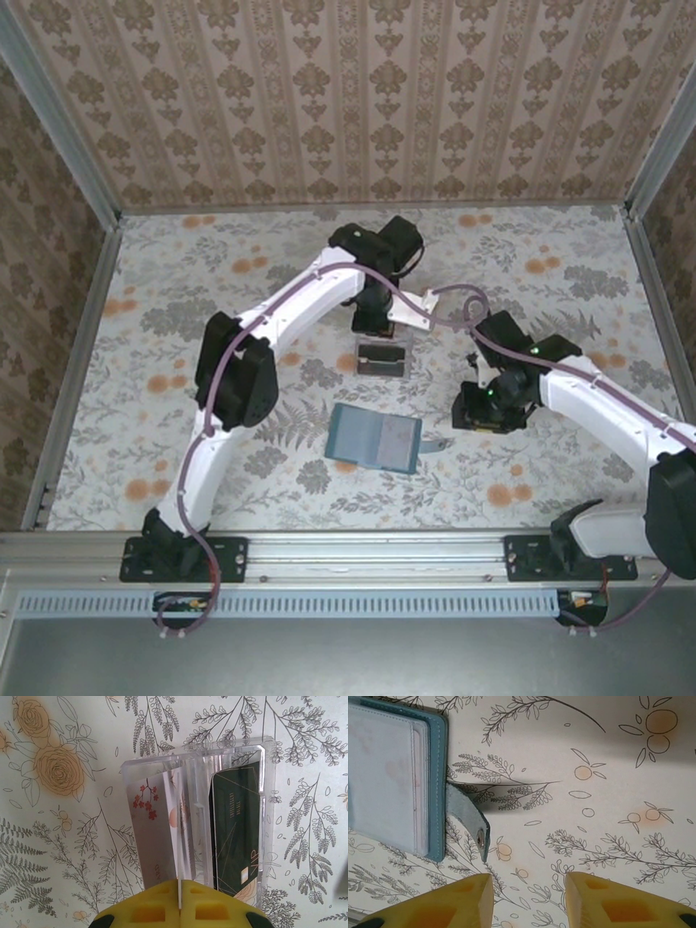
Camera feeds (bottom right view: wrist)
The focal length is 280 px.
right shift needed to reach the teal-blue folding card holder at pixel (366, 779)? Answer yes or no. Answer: No.
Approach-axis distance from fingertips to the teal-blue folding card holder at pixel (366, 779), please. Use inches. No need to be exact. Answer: ~4 in.
